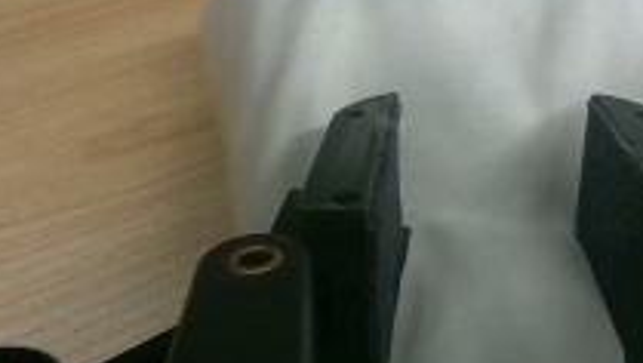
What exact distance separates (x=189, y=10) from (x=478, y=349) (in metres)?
0.130

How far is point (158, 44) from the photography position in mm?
181

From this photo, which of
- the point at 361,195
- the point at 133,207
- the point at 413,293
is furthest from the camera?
the point at 133,207

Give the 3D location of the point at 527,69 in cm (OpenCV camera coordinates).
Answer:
(3.4, -1.8, 10.5)

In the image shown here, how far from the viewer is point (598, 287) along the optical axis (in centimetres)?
9.4

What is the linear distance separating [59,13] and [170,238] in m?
0.072

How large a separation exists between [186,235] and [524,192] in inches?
3.20

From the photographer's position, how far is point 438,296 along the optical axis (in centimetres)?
10.1

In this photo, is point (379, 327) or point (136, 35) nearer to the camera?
point (379, 327)

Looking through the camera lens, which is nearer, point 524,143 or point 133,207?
point 524,143

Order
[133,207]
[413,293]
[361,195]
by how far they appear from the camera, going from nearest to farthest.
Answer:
1. [361,195]
2. [413,293]
3. [133,207]

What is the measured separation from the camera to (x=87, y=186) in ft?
0.525

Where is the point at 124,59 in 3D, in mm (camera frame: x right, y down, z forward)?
(-49, -31, 178)

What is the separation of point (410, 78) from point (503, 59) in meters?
0.016

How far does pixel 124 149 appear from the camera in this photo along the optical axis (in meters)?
0.165

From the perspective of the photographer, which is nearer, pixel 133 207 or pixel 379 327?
pixel 379 327

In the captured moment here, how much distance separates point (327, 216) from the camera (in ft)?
0.247

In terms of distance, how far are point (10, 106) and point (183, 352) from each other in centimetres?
12.7

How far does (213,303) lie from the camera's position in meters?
0.067

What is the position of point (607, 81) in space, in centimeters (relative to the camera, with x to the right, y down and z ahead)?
(4.9, -1.7, 10.9)

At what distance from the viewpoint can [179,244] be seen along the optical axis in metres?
0.155

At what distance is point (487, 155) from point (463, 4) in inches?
0.98

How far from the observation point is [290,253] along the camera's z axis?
0.073m
